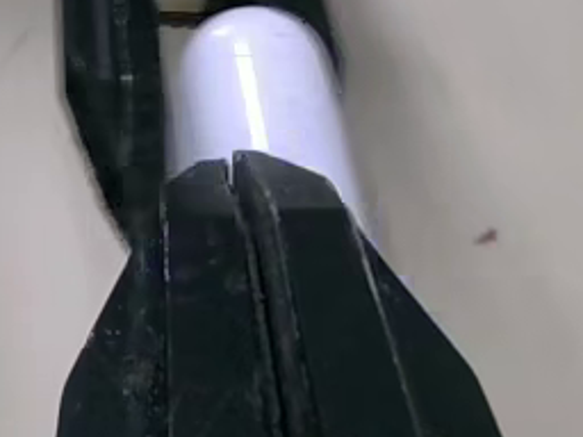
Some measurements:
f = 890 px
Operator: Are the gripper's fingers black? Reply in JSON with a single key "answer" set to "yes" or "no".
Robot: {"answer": "yes"}
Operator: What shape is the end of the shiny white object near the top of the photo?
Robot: It is rounded.
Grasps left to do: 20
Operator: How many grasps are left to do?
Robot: 20 grasps
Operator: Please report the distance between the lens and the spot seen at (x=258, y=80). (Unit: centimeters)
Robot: 13.0cm.
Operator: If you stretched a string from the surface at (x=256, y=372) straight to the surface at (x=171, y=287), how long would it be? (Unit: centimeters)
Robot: 0.9cm.
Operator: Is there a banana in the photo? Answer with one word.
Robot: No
